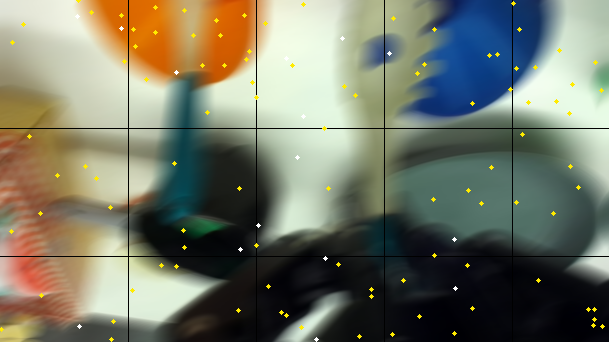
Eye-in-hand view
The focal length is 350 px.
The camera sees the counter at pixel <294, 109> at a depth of 11 inches.
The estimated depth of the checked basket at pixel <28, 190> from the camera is 10 inches.
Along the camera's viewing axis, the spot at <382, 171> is 6 inches out.
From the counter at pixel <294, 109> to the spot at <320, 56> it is 2 inches.
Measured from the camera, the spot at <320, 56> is 10 inches away.
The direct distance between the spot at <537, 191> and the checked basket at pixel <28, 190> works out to 17 inches.
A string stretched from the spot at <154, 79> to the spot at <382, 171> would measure 8 inches.
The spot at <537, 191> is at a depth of 13 inches.
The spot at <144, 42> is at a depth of 7 inches.
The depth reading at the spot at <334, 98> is 11 inches.
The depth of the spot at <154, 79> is 11 inches.
